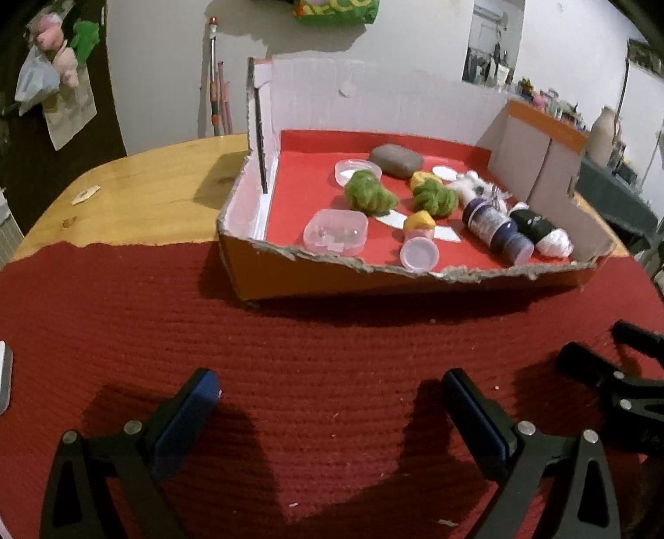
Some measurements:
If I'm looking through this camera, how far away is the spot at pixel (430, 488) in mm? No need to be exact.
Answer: roughly 78 mm
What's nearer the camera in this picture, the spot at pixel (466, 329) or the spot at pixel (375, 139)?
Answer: the spot at pixel (466, 329)
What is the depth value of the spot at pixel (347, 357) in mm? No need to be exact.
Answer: roughly 122 mm
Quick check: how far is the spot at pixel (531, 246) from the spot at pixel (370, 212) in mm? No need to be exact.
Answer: roughly 120 mm
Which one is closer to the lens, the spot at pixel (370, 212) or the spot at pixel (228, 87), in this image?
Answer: the spot at pixel (370, 212)
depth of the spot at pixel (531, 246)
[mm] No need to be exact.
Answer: roughly 149 mm
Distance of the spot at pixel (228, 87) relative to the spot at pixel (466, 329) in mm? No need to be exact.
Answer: roughly 1341 mm
